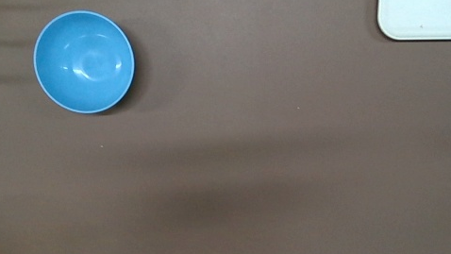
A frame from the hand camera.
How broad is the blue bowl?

~12.9 centimeters

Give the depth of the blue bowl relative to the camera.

~51.9 centimeters

